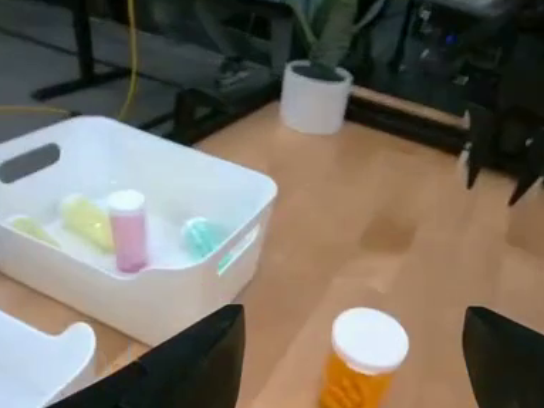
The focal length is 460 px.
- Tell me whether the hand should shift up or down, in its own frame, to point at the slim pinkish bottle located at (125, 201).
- down
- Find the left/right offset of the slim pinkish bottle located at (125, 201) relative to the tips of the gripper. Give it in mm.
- left: 145 mm
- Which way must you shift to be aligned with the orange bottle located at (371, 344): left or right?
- right
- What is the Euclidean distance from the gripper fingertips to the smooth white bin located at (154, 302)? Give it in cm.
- about 20.2 cm
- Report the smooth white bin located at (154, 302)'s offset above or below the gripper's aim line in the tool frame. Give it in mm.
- down: 69 mm
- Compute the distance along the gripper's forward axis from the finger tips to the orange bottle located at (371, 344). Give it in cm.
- about 12.7 cm
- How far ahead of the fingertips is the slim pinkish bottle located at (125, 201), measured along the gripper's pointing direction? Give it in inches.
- about 8.7 in
